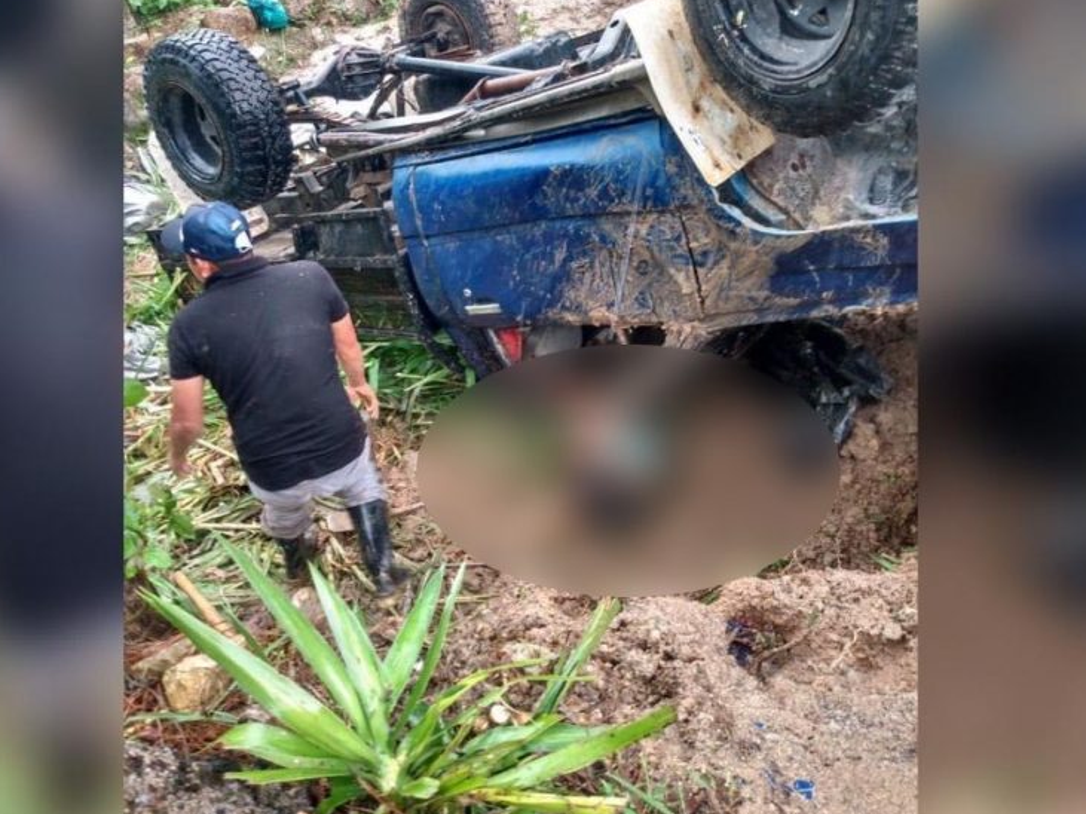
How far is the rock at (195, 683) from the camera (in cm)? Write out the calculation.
Edge pixels: (161, 682), (229, 682)
True size ≈ 16.1 cm
Size in pixels = 229 - 161 = 68 px
Focal length ≈ 980 px
Depth = focal length × true size / size in pixels = 980 × 16.1 / 68 = 232.0 cm
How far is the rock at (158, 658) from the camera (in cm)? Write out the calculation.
Edge pixels: (133, 678), (189, 639)
True size ≈ 16.9 cm
Size in pixels = √((189 - 133)² + (678 - 639)²) = 68 px
Depth = focal length × true size / size in pixels = 980 × 16.9 / 68 = 243.6 cm
